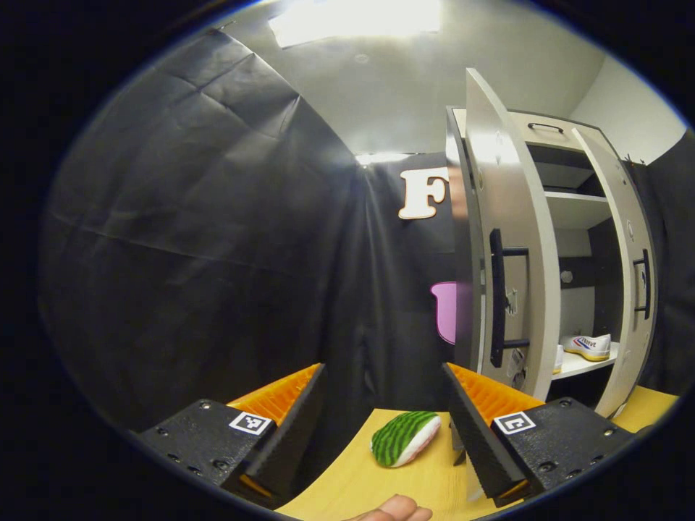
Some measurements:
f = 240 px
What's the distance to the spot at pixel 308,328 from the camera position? 0.655 m
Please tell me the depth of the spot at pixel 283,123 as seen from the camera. 0.529 m
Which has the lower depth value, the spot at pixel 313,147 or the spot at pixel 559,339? the spot at pixel 559,339
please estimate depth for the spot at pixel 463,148 0.405 m
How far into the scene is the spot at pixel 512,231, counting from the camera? 0.200 m
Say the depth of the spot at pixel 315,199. 0.710 m
